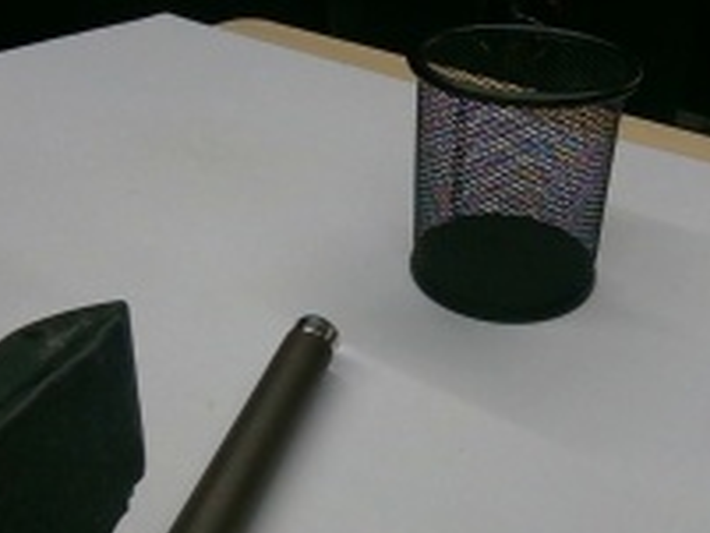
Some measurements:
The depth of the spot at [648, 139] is 520 millimeters.
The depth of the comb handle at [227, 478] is 227 millimeters.
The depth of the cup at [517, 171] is 274 millimeters.
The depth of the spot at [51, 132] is 476 millimeters.
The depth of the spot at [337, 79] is 554 millimeters.
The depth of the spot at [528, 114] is 260 millimeters.
